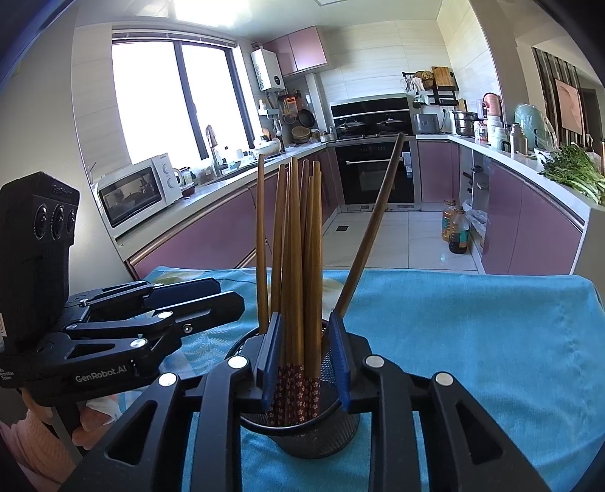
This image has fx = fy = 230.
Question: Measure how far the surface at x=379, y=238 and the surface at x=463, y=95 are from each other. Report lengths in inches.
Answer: 73.8 in

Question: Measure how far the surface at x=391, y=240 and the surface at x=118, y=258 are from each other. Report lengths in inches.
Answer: 71.1 in

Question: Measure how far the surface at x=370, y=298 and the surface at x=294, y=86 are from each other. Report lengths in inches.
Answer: 116.5 in

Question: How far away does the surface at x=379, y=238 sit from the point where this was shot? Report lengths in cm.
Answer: 187.8 cm

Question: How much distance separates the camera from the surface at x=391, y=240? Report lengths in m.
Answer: 1.807 m

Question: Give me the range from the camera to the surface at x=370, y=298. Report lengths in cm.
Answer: 28.3 cm

